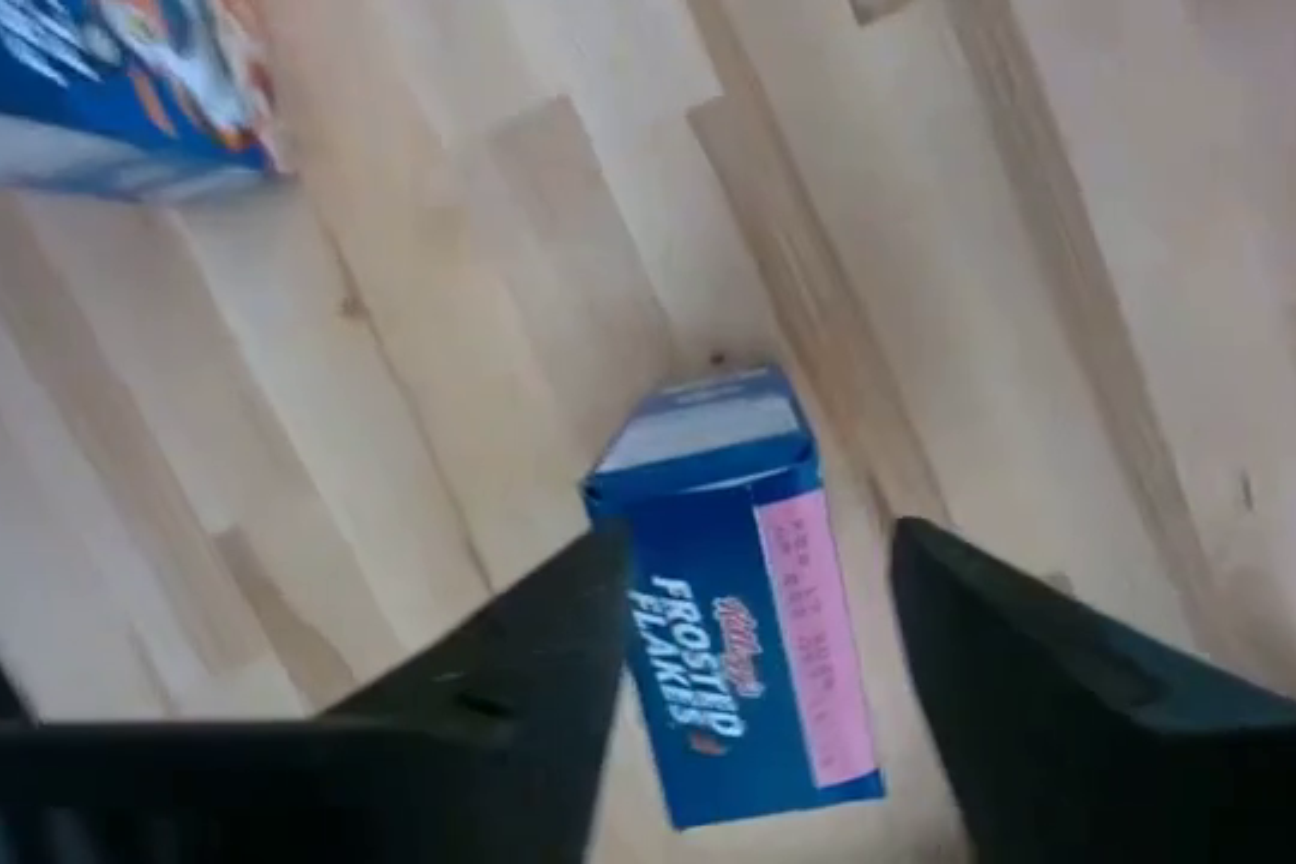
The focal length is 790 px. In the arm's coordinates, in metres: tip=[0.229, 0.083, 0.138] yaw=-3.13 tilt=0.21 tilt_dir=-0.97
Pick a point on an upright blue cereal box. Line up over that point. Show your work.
Upright blue cereal box: pixel (723, 610)
Where the gripper would land: (784, 518)
Error right in the image ≈ -0.010 m
Error up in the image ≈ -0.018 m
Image right, in the arm's axes = (cos(yaw), sin(yaw)) = (cos(-3.13), sin(-3.13)) = (-1.000, -0.012)
Image up, in the arm's axes = (-sin(yaw), cos(yaw)) = (0.012, -1.000)
Move = error right × image right + error up × image up = -0.010 × (-1.000, -0.012) + (-0.018) × (0.012, -1.000) = (0.010, 0.018) m
Target = tip + move = (0.229, 0.083) + (0.010, 0.018) = (0.239, 0.101) m
Distance to move = √(0.010² + 0.018²) = 0.021 m
Lined up before moving (within 0.02 m)? 0.021 ≥ 0.02, so no
